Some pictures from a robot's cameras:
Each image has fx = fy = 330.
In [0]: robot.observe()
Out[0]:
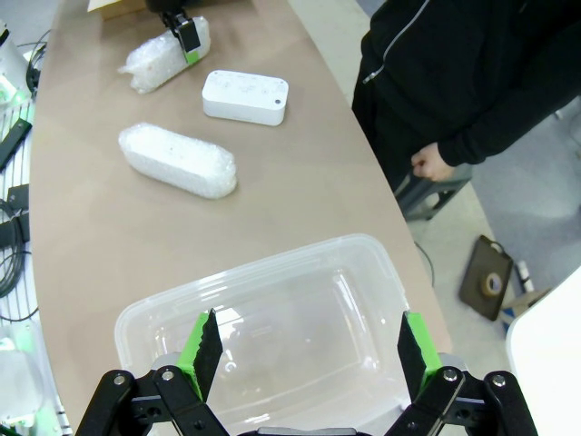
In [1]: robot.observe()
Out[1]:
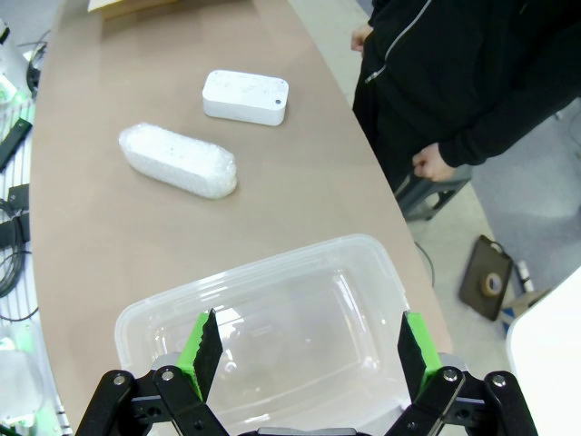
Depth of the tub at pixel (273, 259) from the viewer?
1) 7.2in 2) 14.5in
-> 2
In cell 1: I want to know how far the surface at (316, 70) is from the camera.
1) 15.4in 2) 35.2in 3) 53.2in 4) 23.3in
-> 4
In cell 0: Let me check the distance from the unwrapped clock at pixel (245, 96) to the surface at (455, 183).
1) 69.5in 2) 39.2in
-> 2
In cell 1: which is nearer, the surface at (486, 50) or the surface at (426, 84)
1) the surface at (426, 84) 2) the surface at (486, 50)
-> 2
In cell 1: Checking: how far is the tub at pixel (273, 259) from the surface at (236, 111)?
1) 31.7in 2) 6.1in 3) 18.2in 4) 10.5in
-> 4
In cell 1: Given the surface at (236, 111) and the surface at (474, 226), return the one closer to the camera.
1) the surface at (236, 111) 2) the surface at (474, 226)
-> 1
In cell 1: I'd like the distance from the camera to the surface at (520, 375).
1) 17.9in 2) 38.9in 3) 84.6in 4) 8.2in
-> 1
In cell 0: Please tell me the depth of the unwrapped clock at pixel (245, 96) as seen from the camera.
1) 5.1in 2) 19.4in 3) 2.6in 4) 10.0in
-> 2
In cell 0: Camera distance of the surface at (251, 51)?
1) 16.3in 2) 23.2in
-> 2
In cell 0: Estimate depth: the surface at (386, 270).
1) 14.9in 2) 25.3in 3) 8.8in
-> 1
